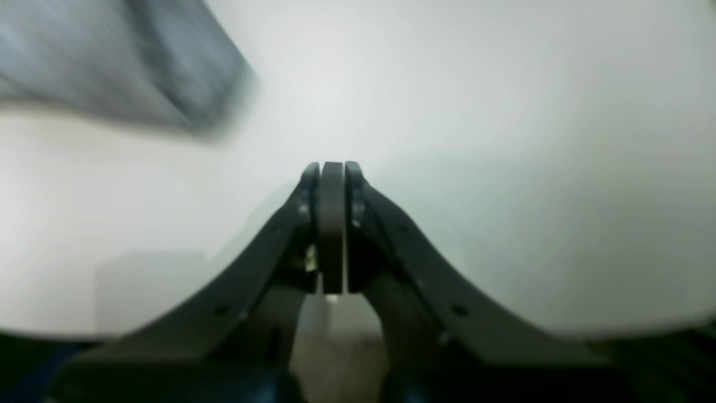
[request] Which is the more distant of point column 451, row 257 and point column 298, row 230? Reply in plain English.
[reply] Point column 451, row 257 is further away.
[request] Which is the more distant of point column 417, row 281 and point column 682, row 47? Reply in plain English.
[reply] Point column 682, row 47 is further away.
[request] Find the depth of point column 424, row 99. Measure in centimetres. Reply in plain English.
[reply] It's about 13.5 cm away.
[request] what depth is point column 497, row 293 at
Measure in centimetres. Reply in plain English.
[reply] The camera is 14.8 cm from point column 497, row 293.
